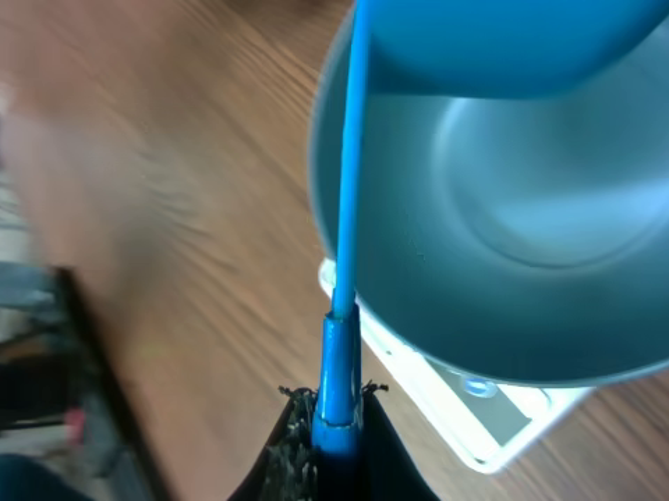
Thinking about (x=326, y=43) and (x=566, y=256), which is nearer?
(x=566, y=256)

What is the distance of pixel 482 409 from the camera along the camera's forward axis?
22.5 centimetres

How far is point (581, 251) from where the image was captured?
0.188 m

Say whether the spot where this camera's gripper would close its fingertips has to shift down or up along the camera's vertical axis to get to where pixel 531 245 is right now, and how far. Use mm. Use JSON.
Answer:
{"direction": "up", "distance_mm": 37}

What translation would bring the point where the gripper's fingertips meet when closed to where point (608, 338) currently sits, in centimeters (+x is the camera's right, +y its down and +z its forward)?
(9.2, -0.4, 5.8)

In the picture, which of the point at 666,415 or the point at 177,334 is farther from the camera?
the point at 177,334

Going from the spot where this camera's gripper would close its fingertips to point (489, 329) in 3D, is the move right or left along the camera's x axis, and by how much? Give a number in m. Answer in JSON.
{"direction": "right", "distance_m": 0.061}

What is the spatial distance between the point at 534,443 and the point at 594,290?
0.313 feet

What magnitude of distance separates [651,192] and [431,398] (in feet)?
0.478

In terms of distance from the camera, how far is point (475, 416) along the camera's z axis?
0.749ft

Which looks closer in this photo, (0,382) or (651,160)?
(651,160)

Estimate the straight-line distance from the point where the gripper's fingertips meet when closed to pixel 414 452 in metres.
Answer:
0.196

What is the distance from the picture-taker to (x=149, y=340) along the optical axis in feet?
1.463

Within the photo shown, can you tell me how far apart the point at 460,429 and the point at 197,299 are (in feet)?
0.843

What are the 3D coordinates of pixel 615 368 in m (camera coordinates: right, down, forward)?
(0.085, 0.035, 0.133)

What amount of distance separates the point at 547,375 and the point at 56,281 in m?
0.566

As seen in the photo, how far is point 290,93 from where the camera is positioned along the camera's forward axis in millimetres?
349

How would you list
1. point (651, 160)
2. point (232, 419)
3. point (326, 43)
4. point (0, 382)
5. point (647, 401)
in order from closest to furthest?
point (651, 160)
point (647, 401)
point (326, 43)
point (232, 419)
point (0, 382)

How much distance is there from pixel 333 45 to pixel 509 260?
0.211m

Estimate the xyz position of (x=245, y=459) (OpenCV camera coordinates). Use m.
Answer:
(-0.068, 0.163, 0.353)

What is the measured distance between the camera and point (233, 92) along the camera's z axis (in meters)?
0.392

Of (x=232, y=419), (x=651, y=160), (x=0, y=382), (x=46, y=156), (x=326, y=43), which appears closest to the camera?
(x=651, y=160)

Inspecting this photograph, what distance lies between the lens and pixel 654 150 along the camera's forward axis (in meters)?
0.174

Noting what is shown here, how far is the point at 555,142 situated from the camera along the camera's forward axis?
196 millimetres

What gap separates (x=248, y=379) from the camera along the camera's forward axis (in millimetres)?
357

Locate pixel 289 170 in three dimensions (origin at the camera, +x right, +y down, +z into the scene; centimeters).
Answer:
(-3.4, -6.1, 34.4)

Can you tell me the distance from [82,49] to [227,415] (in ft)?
1.679
